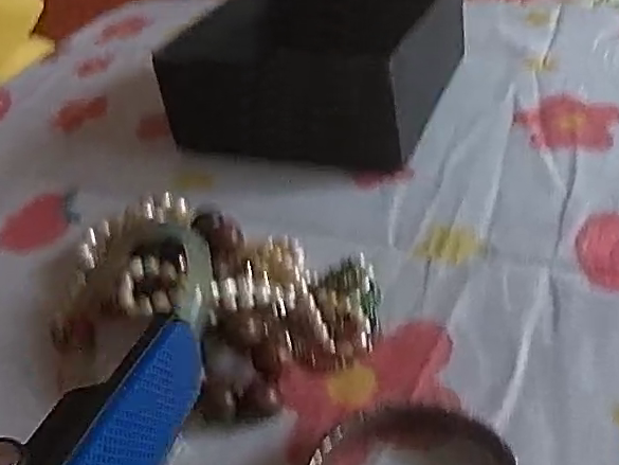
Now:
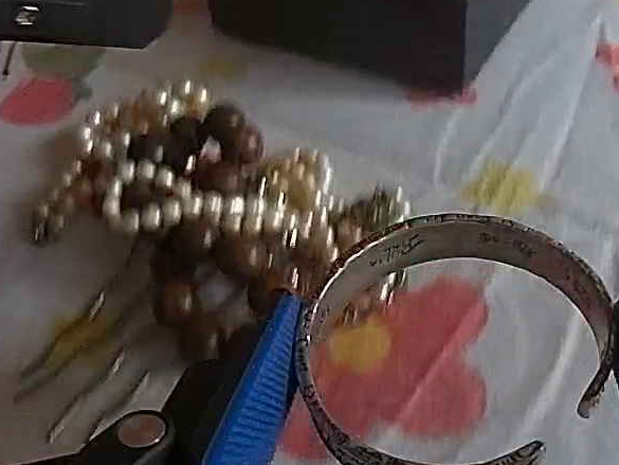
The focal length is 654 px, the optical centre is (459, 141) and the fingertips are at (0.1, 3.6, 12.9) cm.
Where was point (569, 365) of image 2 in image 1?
[525, 371]
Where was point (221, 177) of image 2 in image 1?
[213, 267]
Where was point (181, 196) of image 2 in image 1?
[183, 286]
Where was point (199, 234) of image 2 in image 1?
[204, 315]
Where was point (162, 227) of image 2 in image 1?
[173, 311]
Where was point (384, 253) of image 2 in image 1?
[359, 310]
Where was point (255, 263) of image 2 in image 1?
[254, 332]
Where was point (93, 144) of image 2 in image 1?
[94, 258]
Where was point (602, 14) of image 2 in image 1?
[514, 83]
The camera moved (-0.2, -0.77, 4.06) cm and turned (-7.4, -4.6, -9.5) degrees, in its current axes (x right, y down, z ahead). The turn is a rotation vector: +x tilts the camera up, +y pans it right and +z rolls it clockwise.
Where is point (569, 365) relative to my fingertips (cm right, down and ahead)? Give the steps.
In image 1: (525, 371)
Lens distortion: significant, but it mostly cancels in the depth
With the camera's turn undone = (525, 371) rotated by (7.4, 4.6, 9.5) degrees = (544, 293)
Shift in y = 293 - 365 = -72 px
Pixels from centre = 293 - 141 = 152 px
Depth = (focal length × move down - pixels from centre × move ahead) / shift = (654 × (-0.77) - 152 × 4.06) / (-72) = (-503.58 - 617.12) / (-72) = -1120.7 / (-72) = 15.6 cm
Right of the camera ≈ 2.8 cm
Down from the camera ≈ 5.6 cm
From the fingertips = (right, down, depth) - fingertips = (2.8, 5.6, 15.6) - (0.1, 3.6, 12.9) = (2.7, 2.0, 2.7) cm
Between the fingers? no
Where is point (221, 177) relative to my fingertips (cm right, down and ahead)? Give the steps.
In image 1: (213, 267)
Lens distortion: too large to triangulate
Depth ≈ 17.4 cm
Right of the camera ≈ -6.6 cm
Down from the camera ≈ 1.0 cm
From the fingertips = (right, down, depth) - fingertips = (-6.6, 1.0, 17.4) - (0.1, 3.6, 12.9) = (-6.7, -2.6, 4.5) cm
Between the fingers? no
